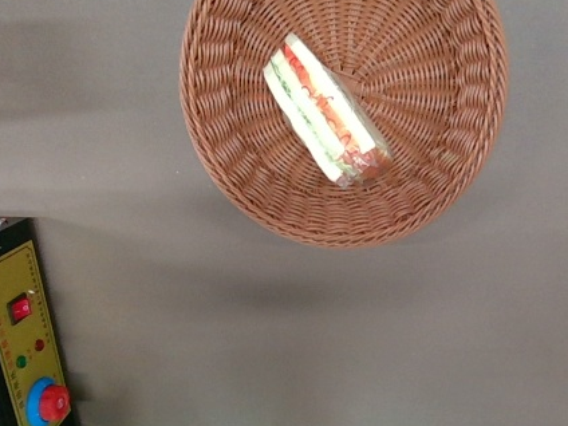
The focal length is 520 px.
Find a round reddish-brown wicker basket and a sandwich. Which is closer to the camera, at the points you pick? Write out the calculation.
Round reddish-brown wicker basket: at (415, 158), depth ≈ 52.5 cm
Sandwich: at (322, 107), depth ≈ 43.4 cm
Depths: 43.4 < 52.5
Closer to the camera: sandwich
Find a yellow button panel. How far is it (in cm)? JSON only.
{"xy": [18, 335], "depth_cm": 54.7}
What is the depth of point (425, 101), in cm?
50.3
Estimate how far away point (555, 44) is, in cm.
49.3
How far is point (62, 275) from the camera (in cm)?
60.5
